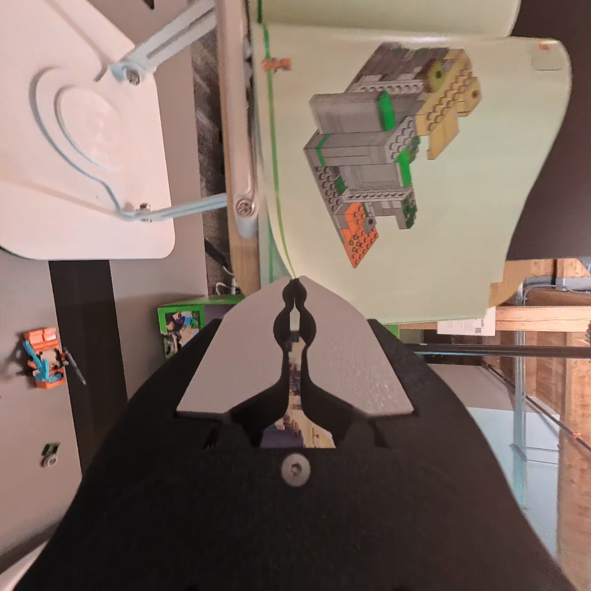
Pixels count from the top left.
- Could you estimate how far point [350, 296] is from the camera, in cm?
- 17.7 cm
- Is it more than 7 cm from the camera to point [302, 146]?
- Yes
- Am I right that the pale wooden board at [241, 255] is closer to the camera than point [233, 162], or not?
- No
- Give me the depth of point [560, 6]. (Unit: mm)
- 179 mm
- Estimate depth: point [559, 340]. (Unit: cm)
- 337.9 cm
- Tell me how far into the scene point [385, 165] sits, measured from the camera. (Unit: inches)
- 6.2 in
